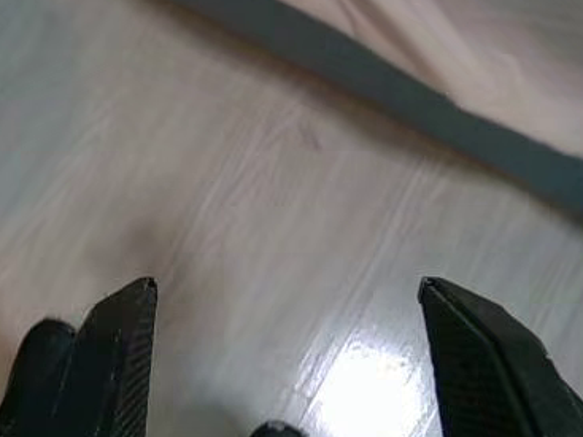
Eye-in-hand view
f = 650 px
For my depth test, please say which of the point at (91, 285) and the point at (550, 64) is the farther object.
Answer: point at (91, 285)
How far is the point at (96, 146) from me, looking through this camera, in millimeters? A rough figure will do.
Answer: 689
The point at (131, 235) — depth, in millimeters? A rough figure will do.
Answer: 661
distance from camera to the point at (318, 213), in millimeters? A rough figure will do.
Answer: 677
